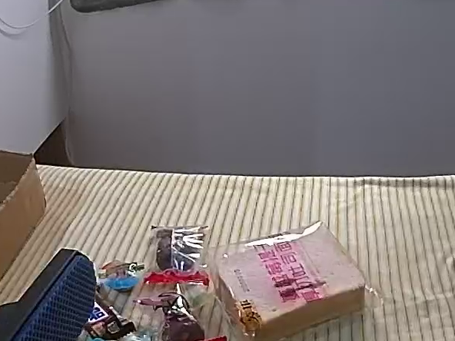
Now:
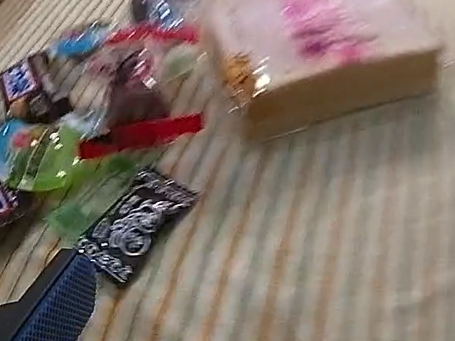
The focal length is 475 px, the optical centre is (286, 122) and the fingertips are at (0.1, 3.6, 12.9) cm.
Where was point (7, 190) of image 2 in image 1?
out of view
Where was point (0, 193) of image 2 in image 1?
out of view
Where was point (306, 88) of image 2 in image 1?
[286, 318]
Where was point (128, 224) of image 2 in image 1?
out of view
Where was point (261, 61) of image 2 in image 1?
[259, 305]
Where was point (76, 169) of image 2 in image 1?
out of view
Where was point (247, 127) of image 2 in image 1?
out of view
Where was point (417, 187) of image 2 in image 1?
out of view
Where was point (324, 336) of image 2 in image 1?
out of view
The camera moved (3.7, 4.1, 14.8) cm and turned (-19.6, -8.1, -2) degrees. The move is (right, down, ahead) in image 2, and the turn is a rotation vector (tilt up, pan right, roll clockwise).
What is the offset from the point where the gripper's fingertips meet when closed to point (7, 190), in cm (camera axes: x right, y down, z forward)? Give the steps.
Same point in image 1: out of view, so can't triangulate
Depth ≈ 17.9 cm
Right of the camera ≈ -12.1 cm
Down from the camera ≈ 2.9 cm
Offset = (right, down, depth) − fingertips = (-12.1, 2.9, 17.9) − (0.1, 3.6, 12.9) = (-12.2, -0.7, 5.0) cm
Is that point where the fingertips would close? no
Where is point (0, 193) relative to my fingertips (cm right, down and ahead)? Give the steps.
Same point in image 1: out of view, so can't triangulate
Depth ≈ 17.8 cm
Right of the camera ≈ -12.5 cm
Down from the camera ≈ 3.1 cm
Offset = (right, down, depth) − fingertips = (-12.5, 3.1, 17.8) − (0.1, 3.6, 12.9) = (-12.6, -0.5, 4.9) cm
Is that point where the fingertips would close? no
